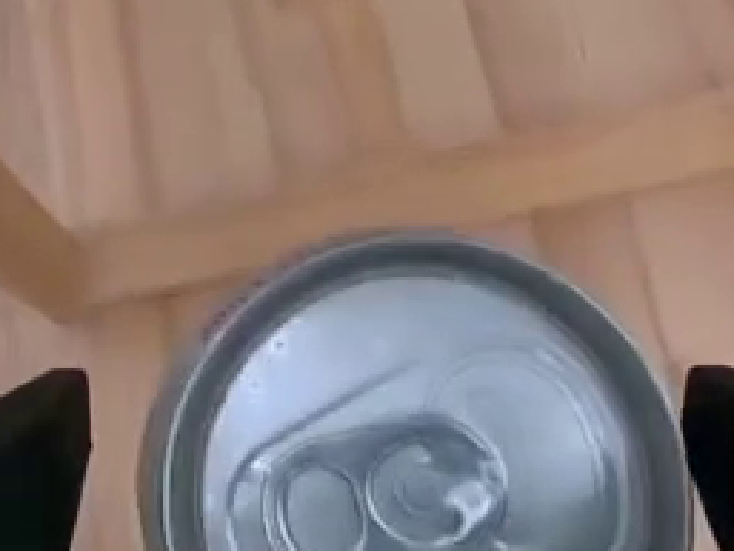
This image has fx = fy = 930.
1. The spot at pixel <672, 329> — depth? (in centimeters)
22.2 centimetres
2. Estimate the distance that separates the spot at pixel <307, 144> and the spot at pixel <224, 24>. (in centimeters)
4.1 centimetres
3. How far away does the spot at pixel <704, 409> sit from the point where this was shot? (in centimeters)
10.6 centimetres
